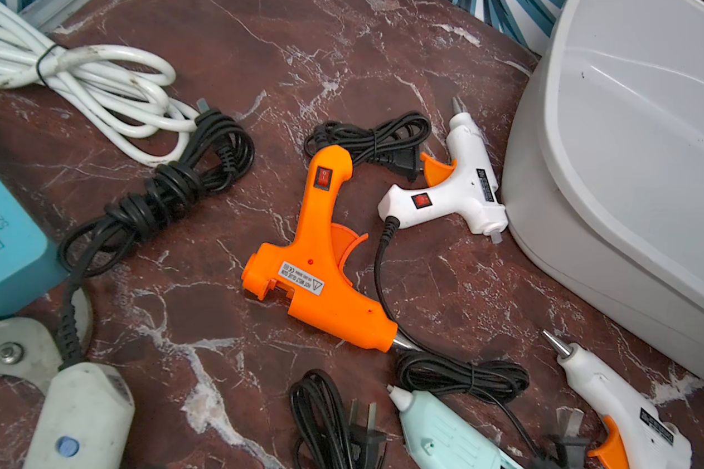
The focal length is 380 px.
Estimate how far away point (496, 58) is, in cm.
40.6
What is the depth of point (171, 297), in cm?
23.1
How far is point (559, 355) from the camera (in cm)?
28.8
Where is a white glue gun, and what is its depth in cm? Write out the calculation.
Position in the image: (464, 186)
Opposite edges: (422, 160), (507, 221)
Size in pixels = sqrt((507 - 422)^2 + (221 - 160)^2) = 105 px
Real size: about 8.1 cm
Distance = focal length * real size / size in pixels = 380 * 8.1 / 105 = 29.3 cm
